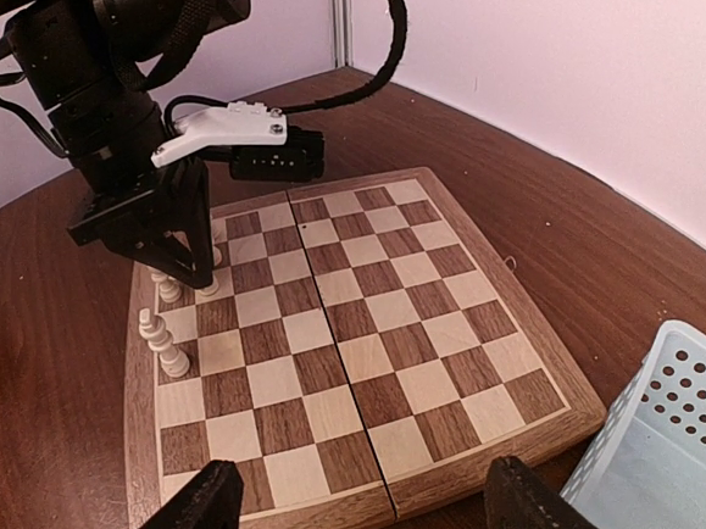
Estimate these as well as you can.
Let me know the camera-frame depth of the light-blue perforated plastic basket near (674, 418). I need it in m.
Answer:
0.201 m
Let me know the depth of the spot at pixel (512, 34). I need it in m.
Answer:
0.462 m
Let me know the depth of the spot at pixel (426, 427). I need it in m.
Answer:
0.216 m
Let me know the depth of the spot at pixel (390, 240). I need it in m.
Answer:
0.326 m
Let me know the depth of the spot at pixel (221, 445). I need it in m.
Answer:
0.210 m
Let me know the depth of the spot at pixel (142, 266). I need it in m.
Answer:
0.313 m
